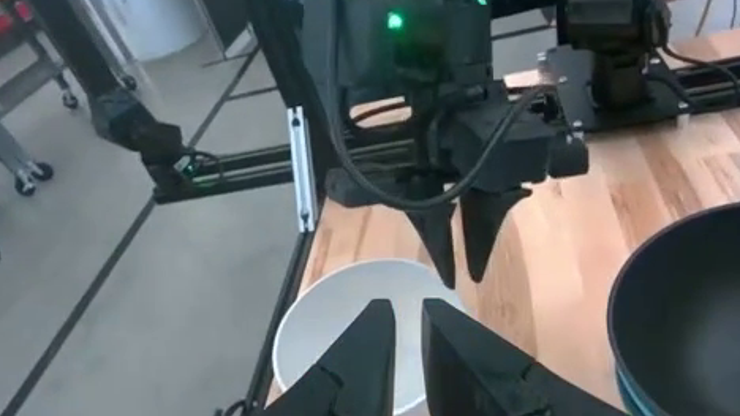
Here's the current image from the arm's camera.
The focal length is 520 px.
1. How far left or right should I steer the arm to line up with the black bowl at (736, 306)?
From here, 213 millimetres right.
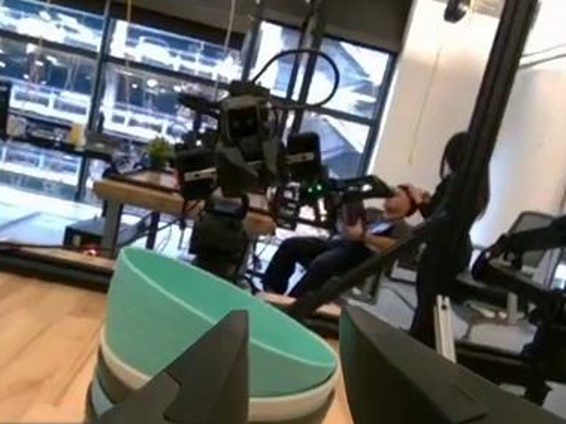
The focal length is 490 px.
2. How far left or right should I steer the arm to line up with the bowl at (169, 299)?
From here, 48 millimetres left.
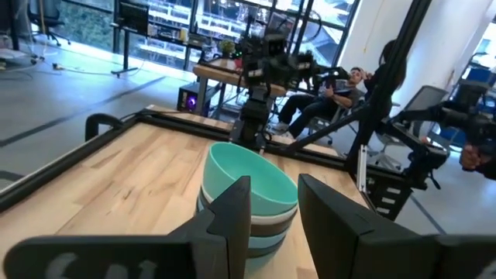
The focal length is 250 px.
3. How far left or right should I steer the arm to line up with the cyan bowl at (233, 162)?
From here, 39 millimetres left.
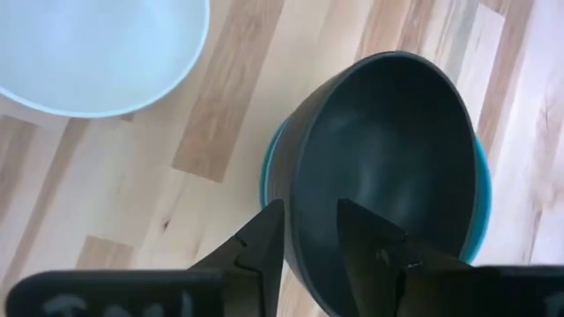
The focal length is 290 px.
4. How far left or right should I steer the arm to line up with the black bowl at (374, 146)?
From here, 53 millimetres right.
